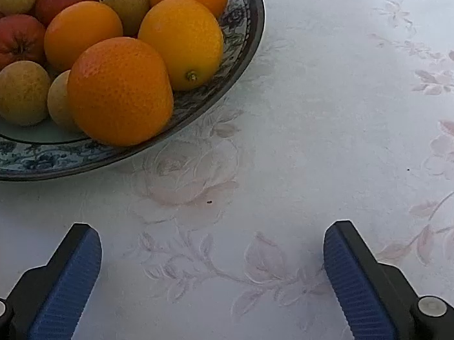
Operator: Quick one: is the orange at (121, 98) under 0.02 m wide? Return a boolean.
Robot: false
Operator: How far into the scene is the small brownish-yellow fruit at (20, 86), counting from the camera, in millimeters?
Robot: approx. 140 mm
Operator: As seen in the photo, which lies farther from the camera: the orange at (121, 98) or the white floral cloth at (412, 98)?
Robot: the white floral cloth
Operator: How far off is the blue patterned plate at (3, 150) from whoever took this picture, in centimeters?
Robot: approx. 14.2 cm
